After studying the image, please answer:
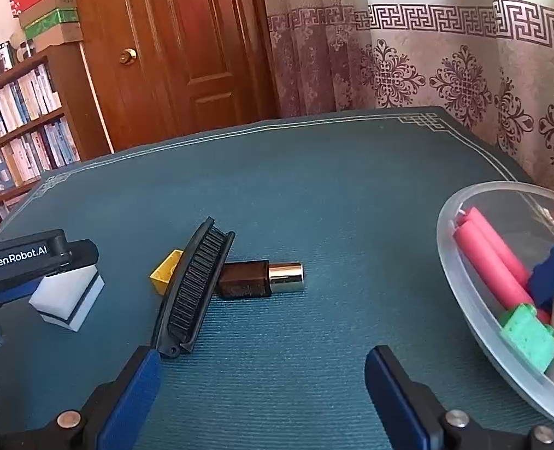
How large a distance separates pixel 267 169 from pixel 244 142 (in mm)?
113

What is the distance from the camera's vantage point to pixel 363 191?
321 mm

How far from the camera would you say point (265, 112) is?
53.67 inches

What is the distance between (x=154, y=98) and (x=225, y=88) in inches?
11.74

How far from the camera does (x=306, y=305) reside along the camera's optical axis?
0.705 feet

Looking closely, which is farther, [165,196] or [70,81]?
[70,81]

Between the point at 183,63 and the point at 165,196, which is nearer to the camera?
the point at 165,196

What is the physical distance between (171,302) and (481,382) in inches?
7.39

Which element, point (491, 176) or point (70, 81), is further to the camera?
point (70, 81)

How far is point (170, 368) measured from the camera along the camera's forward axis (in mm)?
187

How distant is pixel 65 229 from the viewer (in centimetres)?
36.8

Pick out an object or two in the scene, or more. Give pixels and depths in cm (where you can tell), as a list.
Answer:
- wooden door [182,9]: 110.2 cm
- clear bowl [476,303]
- brown-and-silver tube [261,278]: 21.9 cm
- black comb [194,291]: 20.9 cm

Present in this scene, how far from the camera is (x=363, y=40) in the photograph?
70.5 cm

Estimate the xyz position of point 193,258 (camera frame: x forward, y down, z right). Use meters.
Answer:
(0.217, 0.021, -0.055)

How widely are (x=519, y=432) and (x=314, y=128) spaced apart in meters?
0.464

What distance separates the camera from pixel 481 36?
0.383m

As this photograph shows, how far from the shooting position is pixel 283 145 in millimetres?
454

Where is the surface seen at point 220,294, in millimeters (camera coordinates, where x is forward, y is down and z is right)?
(228, 48, -39)
